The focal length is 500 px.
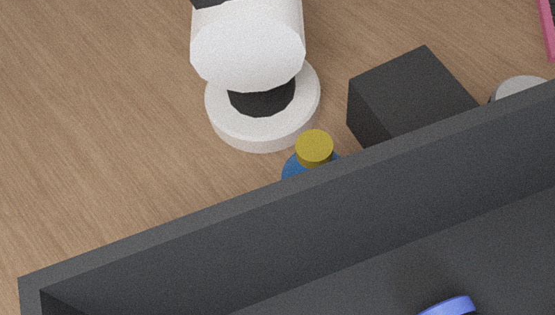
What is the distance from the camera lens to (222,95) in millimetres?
599

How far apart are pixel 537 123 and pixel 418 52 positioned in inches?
7.55

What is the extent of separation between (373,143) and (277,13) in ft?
0.64

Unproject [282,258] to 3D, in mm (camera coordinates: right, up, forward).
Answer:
(4, -86, 421)

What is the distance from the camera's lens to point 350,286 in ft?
1.66

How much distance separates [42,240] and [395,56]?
1.599 ft

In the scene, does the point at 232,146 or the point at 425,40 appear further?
the point at 425,40

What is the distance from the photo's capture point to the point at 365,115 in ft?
1.74

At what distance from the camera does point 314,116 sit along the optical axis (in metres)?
0.59

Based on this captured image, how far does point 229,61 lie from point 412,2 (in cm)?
35.1

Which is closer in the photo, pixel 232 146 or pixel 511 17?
pixel 232 146

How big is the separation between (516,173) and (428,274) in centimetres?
13.3

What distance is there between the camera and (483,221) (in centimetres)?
52.8

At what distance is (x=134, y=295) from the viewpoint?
370 mm

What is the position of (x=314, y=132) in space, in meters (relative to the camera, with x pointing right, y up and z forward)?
(0.029, 0.020, 0.397)

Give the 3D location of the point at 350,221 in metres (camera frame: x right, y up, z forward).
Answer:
(0.059, -0.052, 0.404)

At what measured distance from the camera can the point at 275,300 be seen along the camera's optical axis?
50.6 centimetres

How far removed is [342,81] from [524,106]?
1.036 ft

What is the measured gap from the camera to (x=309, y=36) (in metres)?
0.68

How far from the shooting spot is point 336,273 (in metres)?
0.51
